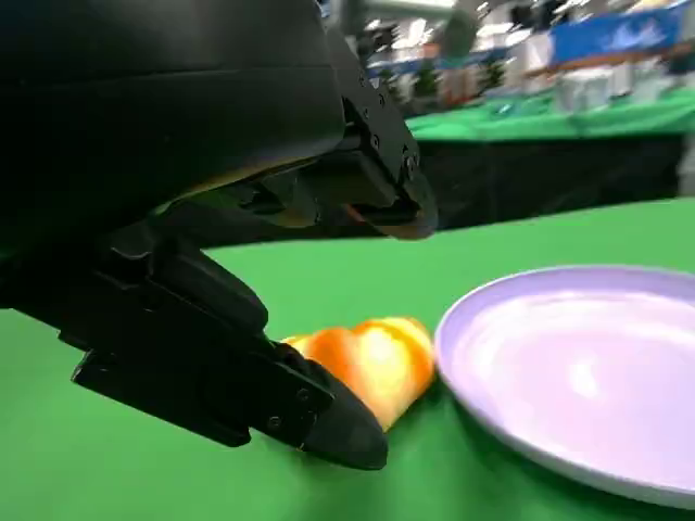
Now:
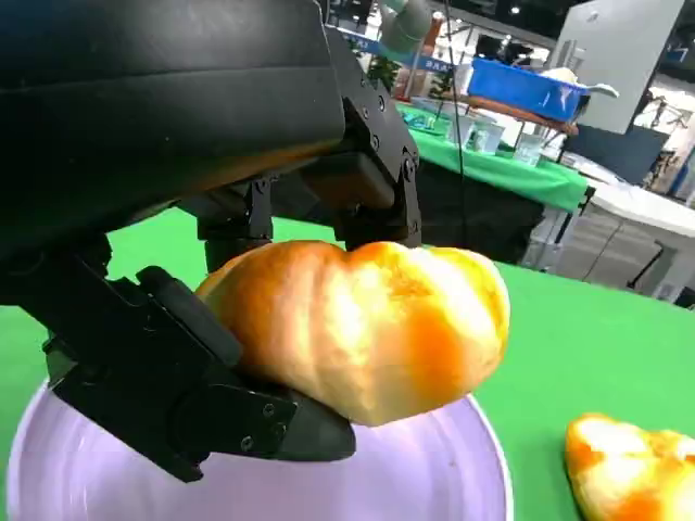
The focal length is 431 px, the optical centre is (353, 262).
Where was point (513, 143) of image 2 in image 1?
[625, 88]
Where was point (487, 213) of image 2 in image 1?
[623, 164]
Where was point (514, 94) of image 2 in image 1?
[605, 43]
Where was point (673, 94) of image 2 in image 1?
out of view
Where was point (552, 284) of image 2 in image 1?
out of view
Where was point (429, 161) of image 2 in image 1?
[545, 137]
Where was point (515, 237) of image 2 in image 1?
[662, 177]
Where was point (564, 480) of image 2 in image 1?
out of view
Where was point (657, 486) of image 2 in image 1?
out of view
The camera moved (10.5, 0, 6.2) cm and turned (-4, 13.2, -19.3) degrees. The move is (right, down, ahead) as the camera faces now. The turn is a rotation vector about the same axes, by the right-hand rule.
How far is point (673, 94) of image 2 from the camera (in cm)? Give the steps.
Same point in image 1: out of view, so can't triangulate
Depth by eye ≈ 443.2 cm
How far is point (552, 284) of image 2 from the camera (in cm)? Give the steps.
Same point in image 1: out of view, so can't triangulate
Depth by eye ≈ 50.3 cm
